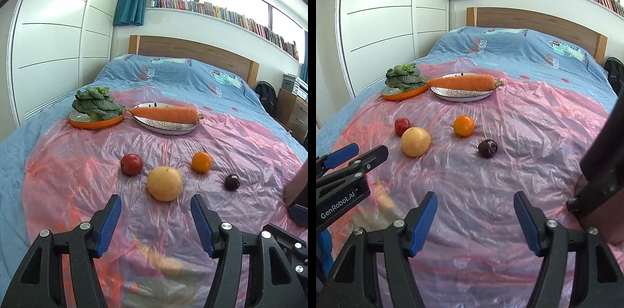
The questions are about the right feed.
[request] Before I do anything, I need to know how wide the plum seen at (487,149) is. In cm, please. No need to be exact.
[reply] 3
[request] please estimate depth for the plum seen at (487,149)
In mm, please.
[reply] 225
